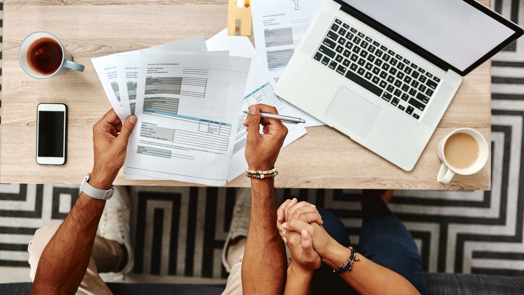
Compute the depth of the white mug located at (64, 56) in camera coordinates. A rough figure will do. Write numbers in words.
eighty centimetres

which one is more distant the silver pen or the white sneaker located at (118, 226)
the white sneaker

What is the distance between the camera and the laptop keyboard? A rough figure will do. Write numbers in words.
eighty-five centimetres

